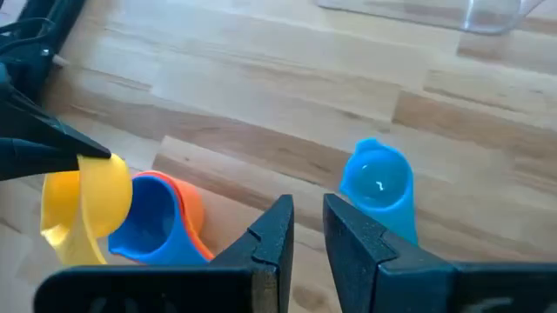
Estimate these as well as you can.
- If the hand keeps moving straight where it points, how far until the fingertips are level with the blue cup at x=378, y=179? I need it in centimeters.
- Approx. 14.8cm.
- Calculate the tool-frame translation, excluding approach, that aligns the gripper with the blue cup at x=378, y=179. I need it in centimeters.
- You'd move 7.9cm to the right and 5.8cm down.
